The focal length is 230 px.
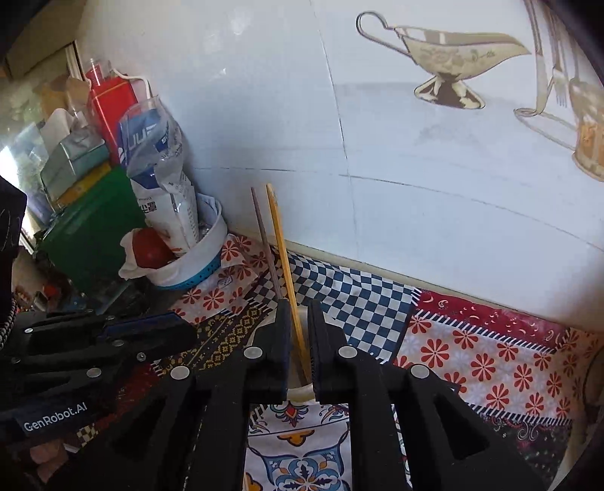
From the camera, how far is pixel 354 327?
0.940 feet

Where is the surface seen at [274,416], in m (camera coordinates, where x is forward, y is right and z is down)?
(0.221, -0.031, 0.202)

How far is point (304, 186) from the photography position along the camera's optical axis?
0.276 metres

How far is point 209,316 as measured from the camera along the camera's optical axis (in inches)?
13.02

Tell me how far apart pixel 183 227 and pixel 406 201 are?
0.288 meters

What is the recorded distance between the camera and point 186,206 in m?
0.297

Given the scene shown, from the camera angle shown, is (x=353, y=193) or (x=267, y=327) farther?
(x=353, y=193)

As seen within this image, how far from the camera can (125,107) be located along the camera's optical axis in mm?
312

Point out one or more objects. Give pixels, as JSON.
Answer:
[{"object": "gravy-boat decal", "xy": [449, 60]}, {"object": "tan chopstick", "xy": [284, 265]}]

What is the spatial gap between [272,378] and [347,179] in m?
0.209

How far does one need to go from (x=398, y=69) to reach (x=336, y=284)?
0.284m

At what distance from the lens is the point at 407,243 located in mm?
243

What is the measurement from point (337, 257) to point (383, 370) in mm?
255

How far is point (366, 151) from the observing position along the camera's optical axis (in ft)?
0.654

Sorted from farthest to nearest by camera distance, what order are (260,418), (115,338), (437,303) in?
(437,303)
(260,418)
(115,338)

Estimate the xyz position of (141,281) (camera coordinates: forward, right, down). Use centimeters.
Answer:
(35.2, -29.5, 6.5)

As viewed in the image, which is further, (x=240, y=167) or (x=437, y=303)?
(x=240, y=167)

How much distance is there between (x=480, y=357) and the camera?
20.3 centimetres
